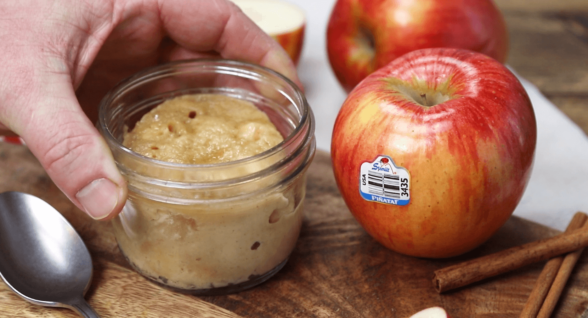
Question: Seen from the camera, which is farther off, the mason jar rim or the red apple located at (435, 150)?
Answer: the mason jar rim

Question: Check: the glass jar nearer than 400 mm to camera? Answer yes or no.
Answer: yes

Question: What depth does the camera see the surface at (109, 201) at? [millimetres]
Answer: 262 mm

